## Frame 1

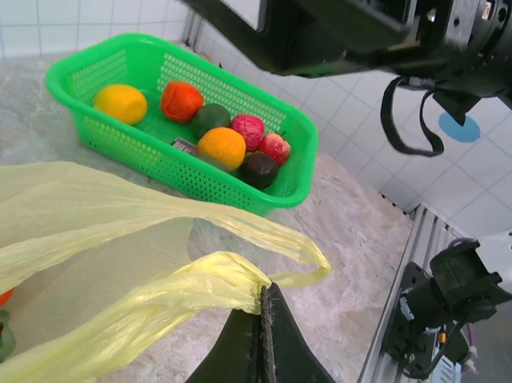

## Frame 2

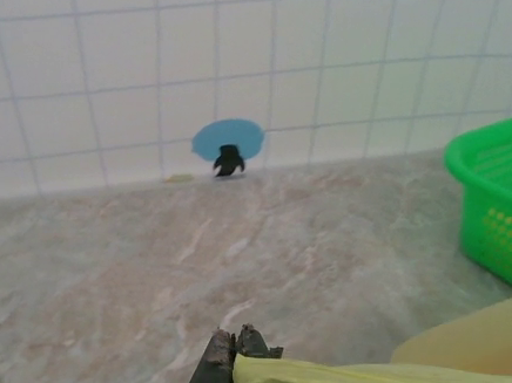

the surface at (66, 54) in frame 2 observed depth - 47 centimeters
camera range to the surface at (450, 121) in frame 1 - 63 centimeters
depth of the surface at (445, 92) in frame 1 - 18 centimeters
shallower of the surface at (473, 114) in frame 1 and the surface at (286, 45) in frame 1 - the surface at (286, 45) in frame 1
